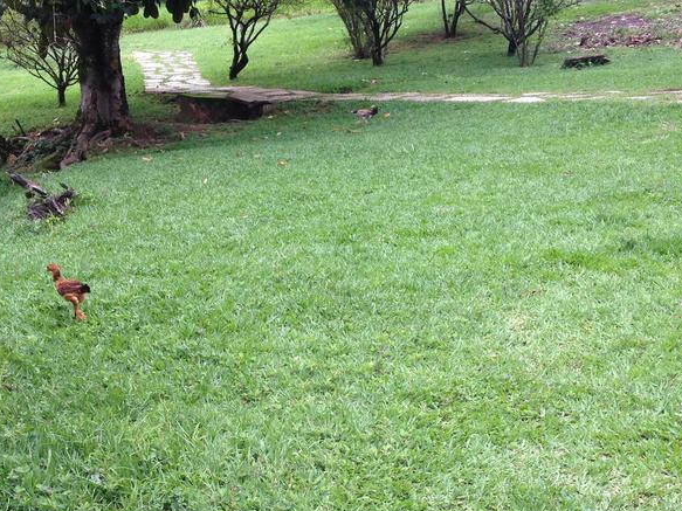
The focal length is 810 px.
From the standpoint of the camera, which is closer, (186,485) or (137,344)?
(186,485)

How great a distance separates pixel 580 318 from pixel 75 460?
2.60 m

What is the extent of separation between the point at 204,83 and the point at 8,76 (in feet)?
31.3

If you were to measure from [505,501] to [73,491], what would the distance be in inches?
60.3

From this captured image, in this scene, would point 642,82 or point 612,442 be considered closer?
point 612,442

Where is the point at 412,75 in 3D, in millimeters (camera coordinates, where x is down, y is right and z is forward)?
(-3889, 1526, 17871)

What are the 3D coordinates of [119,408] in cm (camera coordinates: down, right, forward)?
(67, -96, 342)

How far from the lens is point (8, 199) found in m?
9.54

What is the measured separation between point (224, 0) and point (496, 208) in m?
12.6

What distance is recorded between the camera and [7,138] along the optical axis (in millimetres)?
13688

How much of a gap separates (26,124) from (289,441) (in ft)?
47.0

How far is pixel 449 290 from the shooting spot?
4714 mm

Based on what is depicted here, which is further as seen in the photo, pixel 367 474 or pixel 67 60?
pixel 67 60

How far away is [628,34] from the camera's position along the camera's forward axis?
20149 mm

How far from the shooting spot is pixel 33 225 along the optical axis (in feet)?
23.3

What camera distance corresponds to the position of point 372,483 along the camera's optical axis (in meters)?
2.91

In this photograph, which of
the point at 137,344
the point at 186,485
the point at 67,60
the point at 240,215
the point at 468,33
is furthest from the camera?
the point at 468,33

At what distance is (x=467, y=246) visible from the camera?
5.50 meters

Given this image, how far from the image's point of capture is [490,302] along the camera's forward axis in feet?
14.8

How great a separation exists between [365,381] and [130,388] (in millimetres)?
1077

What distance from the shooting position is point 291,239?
5.96 m

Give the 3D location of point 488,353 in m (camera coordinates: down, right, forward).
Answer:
(0.47, 0.70, 3.88)

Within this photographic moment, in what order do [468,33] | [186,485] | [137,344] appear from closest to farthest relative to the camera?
[186,485] → [137,344] → [468,33]
